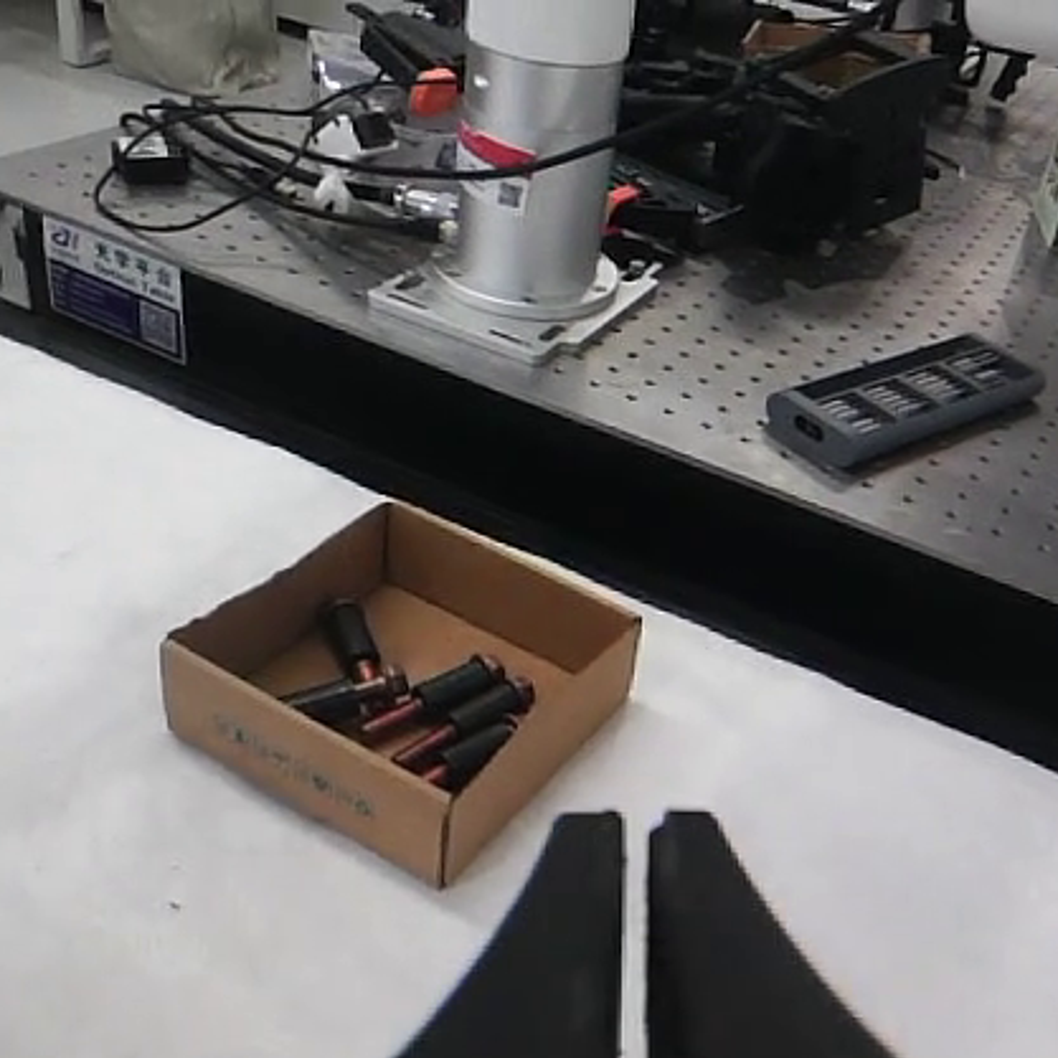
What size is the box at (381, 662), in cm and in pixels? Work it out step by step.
Actual size: about 16.1 cm
Edges: (253, 589), (562, 765)
Size in pixels = sqrt((562 - 253)^2 + (765 - 589)^2) = 356 px
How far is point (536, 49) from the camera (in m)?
0.692
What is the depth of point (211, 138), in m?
0.899
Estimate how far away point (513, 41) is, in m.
0.694
